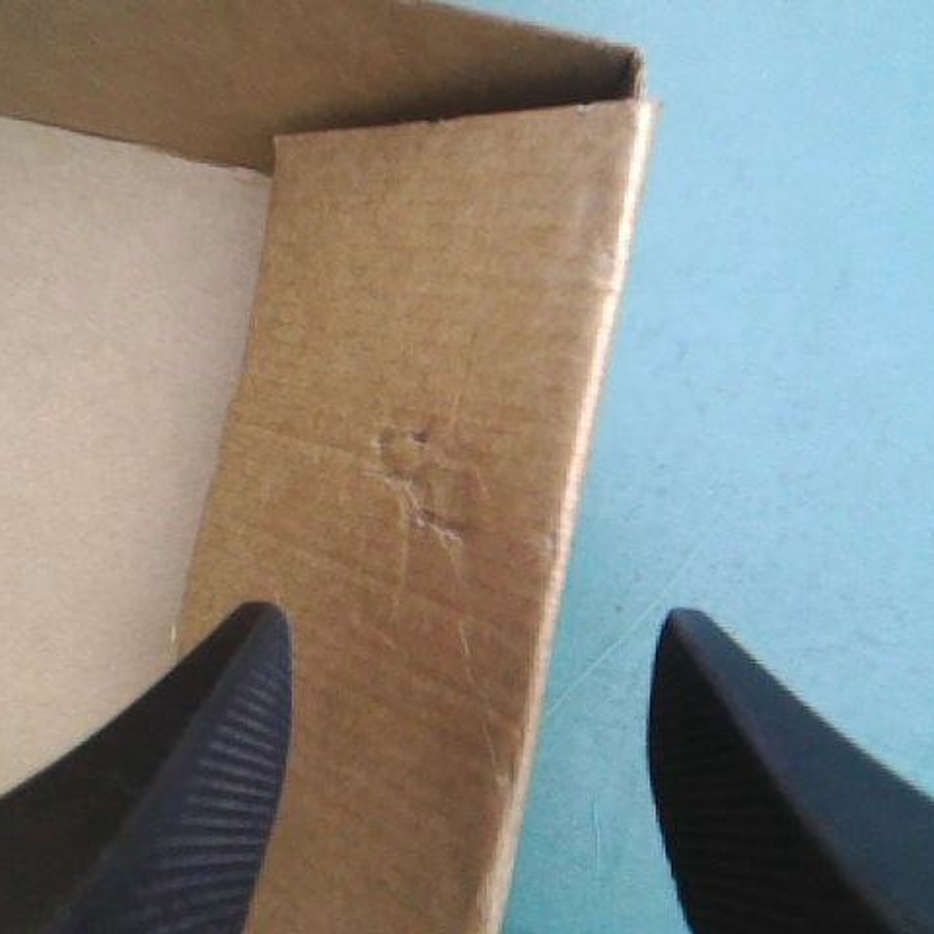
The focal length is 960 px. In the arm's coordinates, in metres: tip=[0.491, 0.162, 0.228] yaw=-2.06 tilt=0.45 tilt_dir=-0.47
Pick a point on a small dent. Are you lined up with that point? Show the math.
Small dent: pixel (425, 479)
Spot straight below the gripper: (467, 630)
Offset right in the picture ≈ -0.008 m
Offset up in the picture ≈ 0.026 m
Picture right, in the arm's axes = (cos(yaw), sin(yaw)) = (cos(-2.06), sin(-2.06)) = (-0.470, -0.883)
Picture up, in the arm's axes = (-sin(yaw), cos(yaw)) = (0.883, -0.470)
Move = offset right * picture right + offset up * picture up = -0.008 * (-0.470, -0.883) + 0.026 * (0.883, -0.470) = (0.027, -0.005) m
Target = tip + move = (0.491, 0.162) + (0.027, -0.005) = (0.518, 0.157) m
Distance to move = sqrt(0.027^2 + (-0.005)^2) = 0.027 m
Lined up (within 0.02 m)? 0.027 >= 0.02, so no
